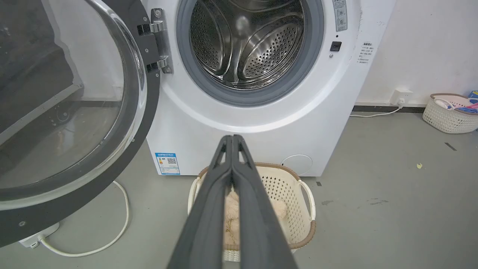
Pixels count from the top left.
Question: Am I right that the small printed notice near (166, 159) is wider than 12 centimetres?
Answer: no

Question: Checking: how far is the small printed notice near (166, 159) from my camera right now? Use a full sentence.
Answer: In this image, the depth of the small printed notice near (166, 159) is roughly 0.614 metres.

